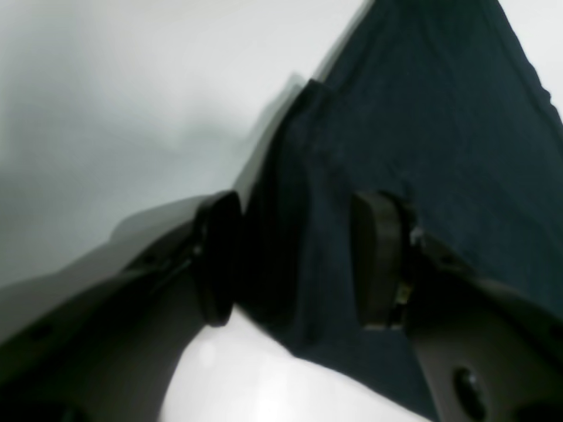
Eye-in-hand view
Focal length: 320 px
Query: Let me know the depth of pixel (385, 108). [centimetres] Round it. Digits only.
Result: 18
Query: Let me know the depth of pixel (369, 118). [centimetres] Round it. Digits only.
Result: 17
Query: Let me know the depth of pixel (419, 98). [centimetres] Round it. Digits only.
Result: 20
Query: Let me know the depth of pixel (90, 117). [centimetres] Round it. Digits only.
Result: 11
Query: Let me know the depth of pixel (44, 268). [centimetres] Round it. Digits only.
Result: 10
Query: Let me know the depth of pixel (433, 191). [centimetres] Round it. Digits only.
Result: 20
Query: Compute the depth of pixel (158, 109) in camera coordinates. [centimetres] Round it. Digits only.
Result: 12
